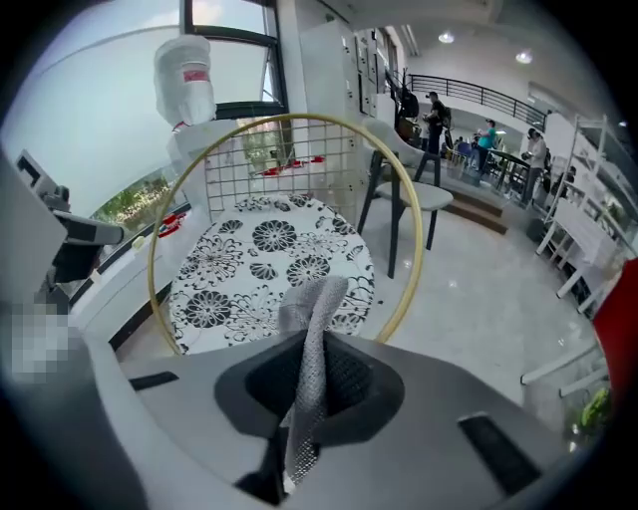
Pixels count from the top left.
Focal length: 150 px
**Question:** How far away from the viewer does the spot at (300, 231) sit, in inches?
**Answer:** About 13.1 in from the camera.

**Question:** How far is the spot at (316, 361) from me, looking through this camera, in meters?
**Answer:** Maybe 0.084 m.

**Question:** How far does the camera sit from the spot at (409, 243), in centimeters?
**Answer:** Roughly 103.9 cm from the viewpoint.

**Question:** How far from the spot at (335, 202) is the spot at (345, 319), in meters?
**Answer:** Around 1.539 m.

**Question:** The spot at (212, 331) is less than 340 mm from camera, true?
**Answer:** yes

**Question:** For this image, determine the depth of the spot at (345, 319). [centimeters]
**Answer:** About 19.4 cm.

